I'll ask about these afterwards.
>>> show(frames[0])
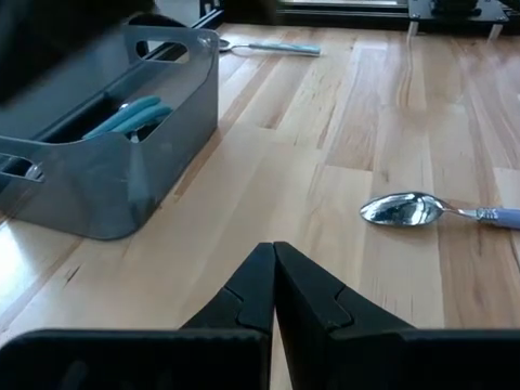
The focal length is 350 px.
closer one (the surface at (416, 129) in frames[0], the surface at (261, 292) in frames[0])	surface at (261, 292) in frames[0]
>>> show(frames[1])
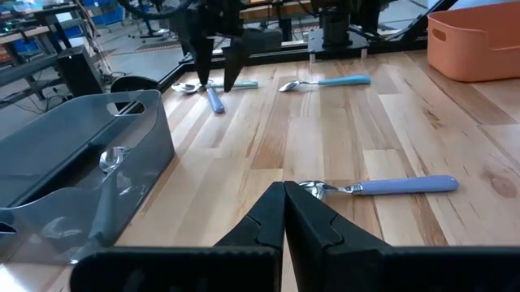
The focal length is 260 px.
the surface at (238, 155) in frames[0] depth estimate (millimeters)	304
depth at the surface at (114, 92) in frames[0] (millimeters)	363
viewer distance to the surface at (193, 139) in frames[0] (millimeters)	290
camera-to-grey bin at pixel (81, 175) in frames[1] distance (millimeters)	338
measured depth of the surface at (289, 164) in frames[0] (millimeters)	292
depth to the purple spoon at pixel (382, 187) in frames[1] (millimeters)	240
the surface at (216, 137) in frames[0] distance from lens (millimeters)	329
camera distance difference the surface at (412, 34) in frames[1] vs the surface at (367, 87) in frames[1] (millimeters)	104
